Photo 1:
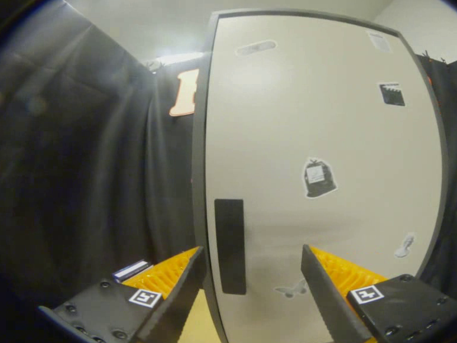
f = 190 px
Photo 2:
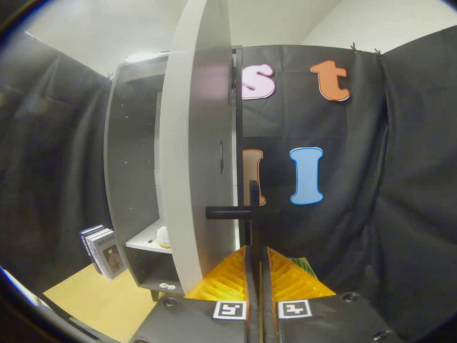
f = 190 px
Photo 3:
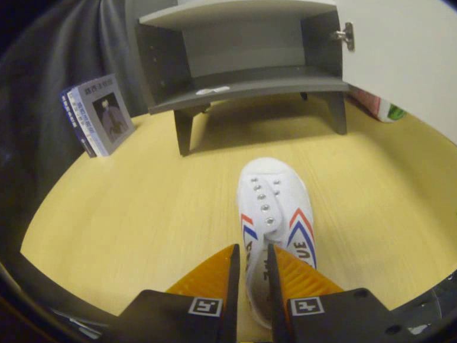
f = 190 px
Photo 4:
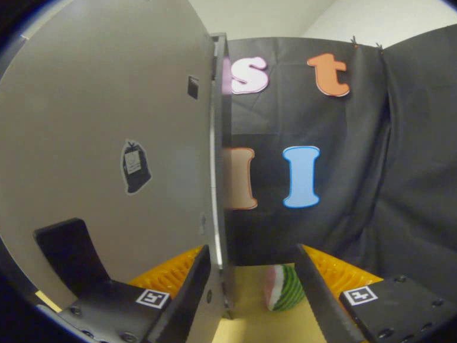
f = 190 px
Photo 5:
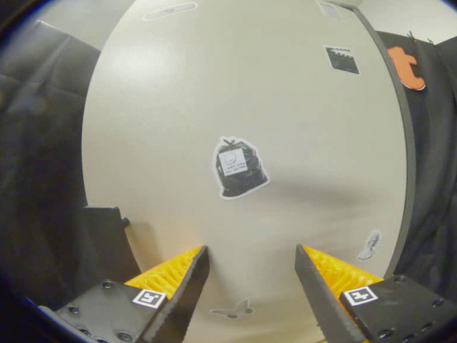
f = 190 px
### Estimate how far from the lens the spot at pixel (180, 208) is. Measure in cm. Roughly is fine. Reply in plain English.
The z-distance from the camera to the spot at pixel (180, 208) is 16 cm.

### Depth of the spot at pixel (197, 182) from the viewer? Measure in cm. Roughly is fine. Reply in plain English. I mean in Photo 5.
Judging by eye, the spot at pixel (197, 182) is 16 cm from the camera.

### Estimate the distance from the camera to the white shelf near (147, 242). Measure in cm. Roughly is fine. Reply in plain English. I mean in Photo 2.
The range from the camera to the white shelf near (147, 242) is 53 cm.

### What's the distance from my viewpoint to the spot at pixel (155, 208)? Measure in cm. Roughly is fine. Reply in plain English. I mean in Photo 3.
The spot at pixel (155, 208) lies at roughly 29 cm from the camera.

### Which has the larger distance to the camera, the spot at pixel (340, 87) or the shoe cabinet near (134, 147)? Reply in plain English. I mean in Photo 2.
Given the spot at pixel (340, 87) and the shoe cabinet near (134, 147), the farther one from the lens is the spot at pixel (340, 87).

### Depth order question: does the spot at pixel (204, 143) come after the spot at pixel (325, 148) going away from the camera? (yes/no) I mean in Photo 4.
No

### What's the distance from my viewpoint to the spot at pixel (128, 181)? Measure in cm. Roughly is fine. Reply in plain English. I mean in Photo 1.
The distance between the camera and the spot at pixel (128, 181) comes out to 81 cm.

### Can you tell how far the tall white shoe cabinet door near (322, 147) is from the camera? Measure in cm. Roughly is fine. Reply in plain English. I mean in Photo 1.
The tall white shoe cabinet door near (322, 147) appears at a camera distance of 19 cm.

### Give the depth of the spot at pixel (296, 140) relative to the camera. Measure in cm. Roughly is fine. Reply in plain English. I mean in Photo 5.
The range from the camera to the spot at pixel (296, 140) is 17 cm.

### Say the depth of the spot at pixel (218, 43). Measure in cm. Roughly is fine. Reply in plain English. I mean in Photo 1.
The camera sees the spot at pixel (218, 43) at a depth of 23 cm.

